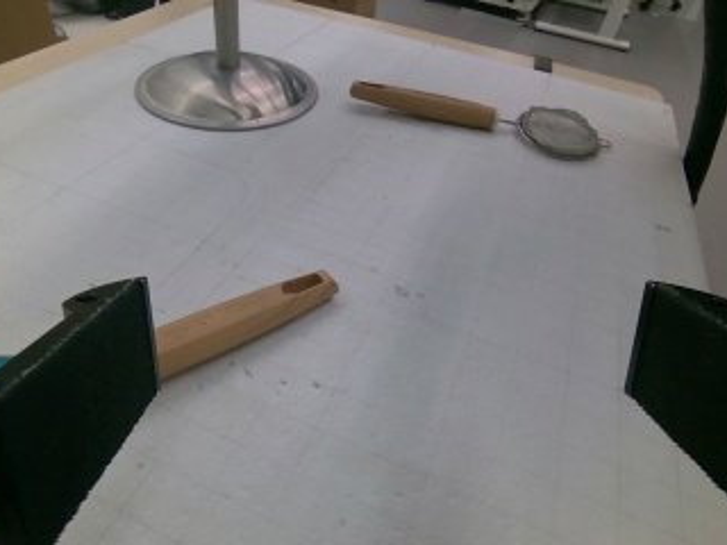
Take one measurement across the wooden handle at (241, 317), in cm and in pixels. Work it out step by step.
Real size ≈ 2.1 cm
Edges: (233, 298), (252, 339)
Size in pixels = sqrt((252 - 233)^2 + (339 - 298)^2) = 45 px
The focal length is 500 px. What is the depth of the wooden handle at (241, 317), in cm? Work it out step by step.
Depth = focal length * real size / size in pixels = 500 * 2.1 / 45 = 23.3 cm
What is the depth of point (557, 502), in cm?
18.9
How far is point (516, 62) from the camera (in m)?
0.56
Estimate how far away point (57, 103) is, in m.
0.37
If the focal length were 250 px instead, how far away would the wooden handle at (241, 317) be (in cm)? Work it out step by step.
Depth = focal length * real size / size in pixels = 250 * 2.1 / 45 = 11.7 cm
